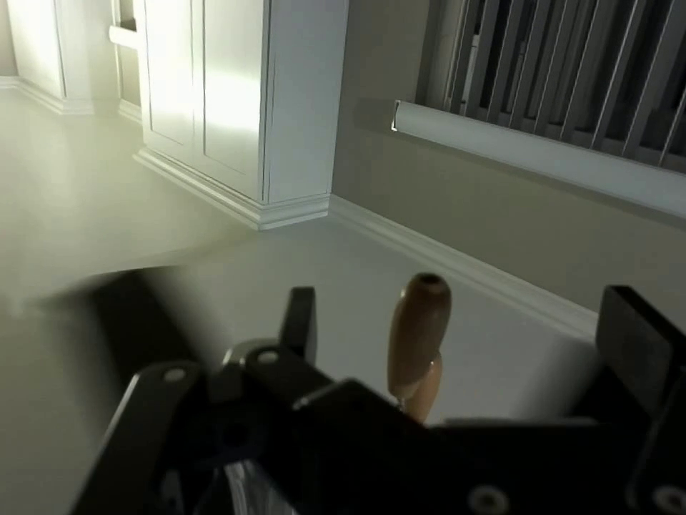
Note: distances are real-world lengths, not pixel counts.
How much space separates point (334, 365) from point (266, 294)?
359 millimetres

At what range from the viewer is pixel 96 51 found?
3.078 meters

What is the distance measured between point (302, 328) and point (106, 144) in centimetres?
279.5

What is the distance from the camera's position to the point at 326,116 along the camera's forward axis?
1.864 m

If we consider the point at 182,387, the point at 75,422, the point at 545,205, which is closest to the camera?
the point at 182,387

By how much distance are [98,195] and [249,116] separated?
0.680 m

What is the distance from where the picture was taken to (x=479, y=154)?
1.454 meters

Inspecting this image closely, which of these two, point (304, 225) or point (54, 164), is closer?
point (304, 225)

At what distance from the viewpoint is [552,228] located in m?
1.369

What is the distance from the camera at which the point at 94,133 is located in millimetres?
2791

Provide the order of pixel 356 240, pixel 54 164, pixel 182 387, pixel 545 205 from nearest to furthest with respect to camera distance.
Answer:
pixel 182 387
pixel 545 205
pixel 356 240
pixel 54 164

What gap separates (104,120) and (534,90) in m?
2.499

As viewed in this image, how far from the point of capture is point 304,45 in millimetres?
1709

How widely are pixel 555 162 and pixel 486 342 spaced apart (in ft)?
1.572

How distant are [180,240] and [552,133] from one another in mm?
1142

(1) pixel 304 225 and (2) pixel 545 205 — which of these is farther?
(1) pixel 304 225

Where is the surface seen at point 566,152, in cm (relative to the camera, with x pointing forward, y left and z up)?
(126.7, -54.8, 25.7)

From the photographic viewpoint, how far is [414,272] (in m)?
1.613

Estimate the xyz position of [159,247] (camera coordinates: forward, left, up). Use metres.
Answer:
(1.618, 0.556, 0.031)

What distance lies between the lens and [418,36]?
5.212 ft

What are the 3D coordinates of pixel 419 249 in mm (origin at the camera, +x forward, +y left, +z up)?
(1691, -250, 27)

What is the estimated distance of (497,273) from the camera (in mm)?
1512

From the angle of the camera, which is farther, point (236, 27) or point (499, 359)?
point (236, 27)
